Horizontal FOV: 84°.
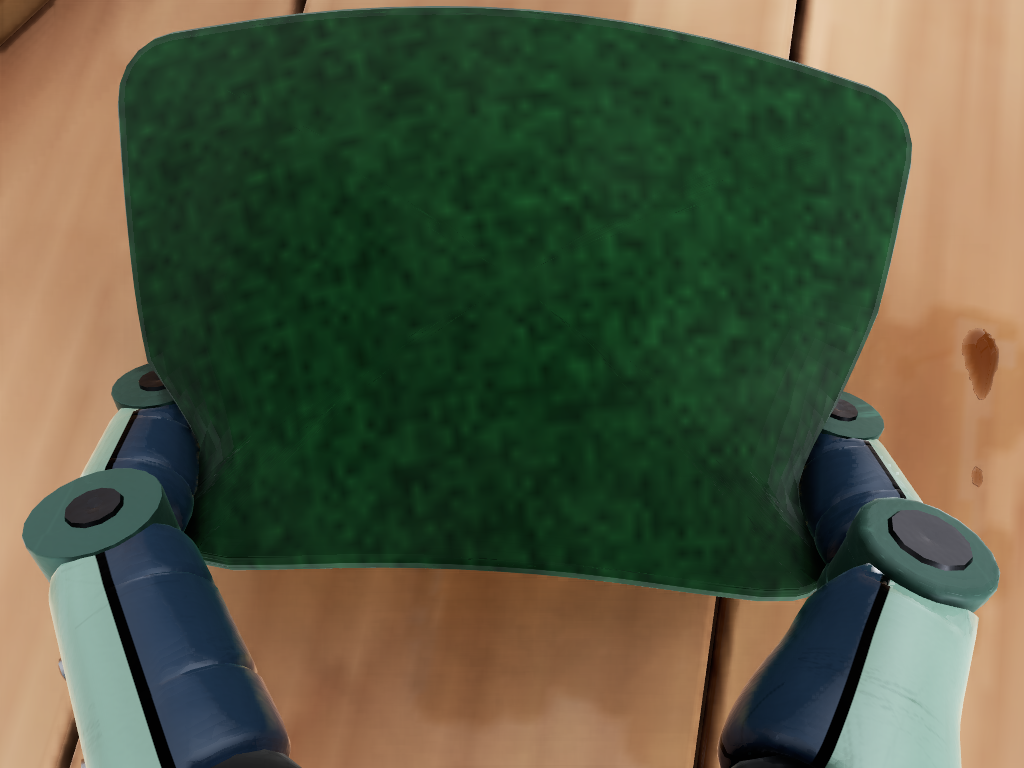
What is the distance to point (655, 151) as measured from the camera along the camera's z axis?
2.57 inches

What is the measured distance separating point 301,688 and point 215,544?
0.125ft

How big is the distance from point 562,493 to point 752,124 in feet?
0.159

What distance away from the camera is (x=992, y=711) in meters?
0.092

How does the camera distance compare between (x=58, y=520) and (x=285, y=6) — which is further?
(x=285, y=6)

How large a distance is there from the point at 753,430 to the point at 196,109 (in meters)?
0.075

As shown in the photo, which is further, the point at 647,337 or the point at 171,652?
the point at 647,337

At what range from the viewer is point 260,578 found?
0.091 m

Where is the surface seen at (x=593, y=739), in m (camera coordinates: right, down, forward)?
(0.013, 0.056, 0.089)

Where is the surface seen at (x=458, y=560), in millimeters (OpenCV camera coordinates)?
(-6, 19, 62)

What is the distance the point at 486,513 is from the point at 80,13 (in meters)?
0.123

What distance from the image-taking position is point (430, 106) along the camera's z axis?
65mm

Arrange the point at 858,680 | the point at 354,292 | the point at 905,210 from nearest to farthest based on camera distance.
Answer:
the point at 858,680, the point at 354,292, the point at 905,210

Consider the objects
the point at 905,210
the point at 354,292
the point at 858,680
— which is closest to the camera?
the point at 858,680

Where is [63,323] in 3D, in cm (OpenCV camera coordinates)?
(-7.6, -1.0, 9.7)

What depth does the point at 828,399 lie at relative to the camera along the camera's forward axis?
0.071 meters

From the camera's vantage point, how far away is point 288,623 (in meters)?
0.090

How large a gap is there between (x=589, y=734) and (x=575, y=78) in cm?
9.3

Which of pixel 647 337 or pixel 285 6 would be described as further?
pixel 285 6

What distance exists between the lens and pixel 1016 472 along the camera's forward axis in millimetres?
99

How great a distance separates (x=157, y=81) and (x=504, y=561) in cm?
6.9

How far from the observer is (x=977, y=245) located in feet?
0.346

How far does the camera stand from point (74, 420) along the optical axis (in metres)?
0.094
